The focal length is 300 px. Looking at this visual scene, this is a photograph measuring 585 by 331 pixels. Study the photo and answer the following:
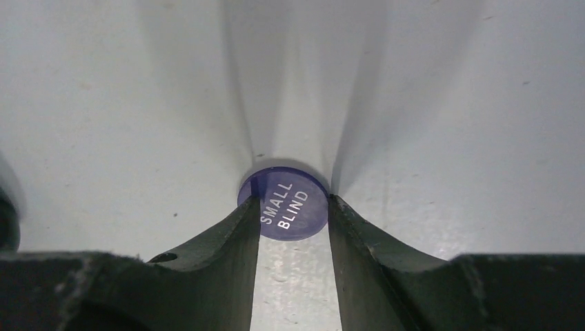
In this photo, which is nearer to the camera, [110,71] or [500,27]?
[500,27]

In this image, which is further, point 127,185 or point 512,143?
point 127,185

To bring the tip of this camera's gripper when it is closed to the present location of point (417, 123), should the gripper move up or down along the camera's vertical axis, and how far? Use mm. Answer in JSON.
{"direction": "up", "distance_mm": 35}

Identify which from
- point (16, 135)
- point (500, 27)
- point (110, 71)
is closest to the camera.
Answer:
point (500, 27)

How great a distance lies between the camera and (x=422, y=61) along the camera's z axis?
0.110 m

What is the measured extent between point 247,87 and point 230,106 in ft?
0.038

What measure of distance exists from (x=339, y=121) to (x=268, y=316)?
16.3 cm

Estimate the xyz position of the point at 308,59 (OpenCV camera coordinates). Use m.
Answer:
(0.005, -0.041, 0.113)

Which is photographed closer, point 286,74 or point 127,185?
point 286,74

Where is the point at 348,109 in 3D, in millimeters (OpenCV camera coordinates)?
(22, -24, 123)

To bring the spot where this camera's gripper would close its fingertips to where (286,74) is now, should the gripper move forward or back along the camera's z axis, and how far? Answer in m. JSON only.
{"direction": "back", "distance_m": 0.032}

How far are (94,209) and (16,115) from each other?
6.1 cm

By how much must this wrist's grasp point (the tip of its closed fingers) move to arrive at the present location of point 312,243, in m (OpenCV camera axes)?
(0.011, 0.027, 0.020)

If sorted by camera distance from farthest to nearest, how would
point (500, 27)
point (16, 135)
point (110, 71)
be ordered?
point (16, 135), point (110, 71), point (500, 27)

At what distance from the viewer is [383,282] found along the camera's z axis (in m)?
0.071

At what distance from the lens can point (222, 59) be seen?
0.116m

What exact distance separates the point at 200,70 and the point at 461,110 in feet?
0.350

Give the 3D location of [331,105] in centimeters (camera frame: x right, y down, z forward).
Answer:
(1.5, -2.5, 12.3)

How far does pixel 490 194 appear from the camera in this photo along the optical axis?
141 millimetres

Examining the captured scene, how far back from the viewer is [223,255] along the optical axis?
0.084 metres

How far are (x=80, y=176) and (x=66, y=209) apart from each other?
31 mm

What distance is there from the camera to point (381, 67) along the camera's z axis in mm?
113

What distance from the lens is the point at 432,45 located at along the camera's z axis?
107mm

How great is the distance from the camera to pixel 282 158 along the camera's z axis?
14.0 cm

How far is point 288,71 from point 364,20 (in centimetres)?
3.3

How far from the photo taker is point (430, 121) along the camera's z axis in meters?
0.123

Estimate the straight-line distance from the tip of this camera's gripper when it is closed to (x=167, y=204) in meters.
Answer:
0.071
